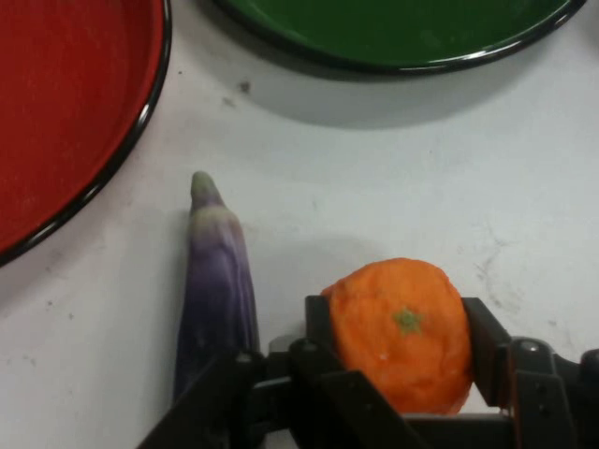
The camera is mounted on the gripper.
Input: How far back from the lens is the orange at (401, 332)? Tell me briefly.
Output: 0.156 meters, roughly.
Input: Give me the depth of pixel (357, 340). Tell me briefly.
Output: Roughly 0.156 meters from the viewpoint.
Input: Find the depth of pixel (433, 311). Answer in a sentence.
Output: It's 0.161 meters away.
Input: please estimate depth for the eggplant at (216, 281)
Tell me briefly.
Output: Roughly 0.192 meters.
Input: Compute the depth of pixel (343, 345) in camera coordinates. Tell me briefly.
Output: Roughly 0.156 meters from the viewpoint.
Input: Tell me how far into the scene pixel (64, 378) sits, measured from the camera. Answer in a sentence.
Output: It's 0.218 meters away.
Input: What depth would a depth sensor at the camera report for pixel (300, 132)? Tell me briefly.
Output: Depth: 0.261 meters.
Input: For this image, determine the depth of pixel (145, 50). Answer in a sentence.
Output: That's 0.240 meters.
